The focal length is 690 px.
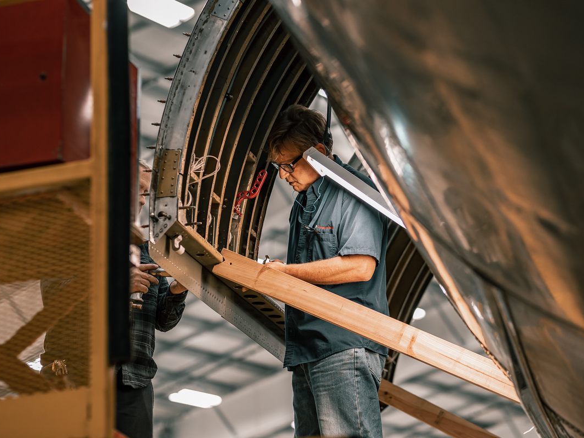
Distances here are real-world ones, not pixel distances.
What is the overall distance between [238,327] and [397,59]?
4984 mm

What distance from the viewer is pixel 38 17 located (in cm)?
244

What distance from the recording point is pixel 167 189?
191 inches

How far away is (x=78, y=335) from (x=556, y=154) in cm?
211

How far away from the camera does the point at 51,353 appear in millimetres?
3593

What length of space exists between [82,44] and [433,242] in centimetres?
152

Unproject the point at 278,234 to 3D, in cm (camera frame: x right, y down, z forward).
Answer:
(-37, 40, 1845)

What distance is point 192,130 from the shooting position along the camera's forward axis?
544 centimetres

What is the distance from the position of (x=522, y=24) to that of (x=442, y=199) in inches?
21.7

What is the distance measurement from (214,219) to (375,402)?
8.04 ft

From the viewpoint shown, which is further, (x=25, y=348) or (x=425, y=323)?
(x=425, y=323)

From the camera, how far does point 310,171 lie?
474 centimetres

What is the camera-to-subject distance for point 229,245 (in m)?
6.06

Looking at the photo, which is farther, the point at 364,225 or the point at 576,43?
the point at 364,225

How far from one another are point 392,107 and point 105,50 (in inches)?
39.5

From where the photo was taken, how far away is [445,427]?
742 centimetres

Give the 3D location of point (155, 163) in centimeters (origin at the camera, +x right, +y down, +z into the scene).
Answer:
(-98, -40, 497)

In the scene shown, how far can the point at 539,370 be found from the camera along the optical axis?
2049mm

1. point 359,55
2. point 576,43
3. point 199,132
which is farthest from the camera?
point 199,132

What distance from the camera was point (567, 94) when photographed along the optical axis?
46.1 inches

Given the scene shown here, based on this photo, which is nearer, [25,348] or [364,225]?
[25,348]

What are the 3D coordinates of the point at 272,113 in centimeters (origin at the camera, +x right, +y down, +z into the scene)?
(-18, -99, 645)

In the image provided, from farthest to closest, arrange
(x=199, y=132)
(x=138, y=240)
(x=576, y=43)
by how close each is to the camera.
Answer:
(x=199, y=132) → (x=138, y=240) → (x=576, y=43)
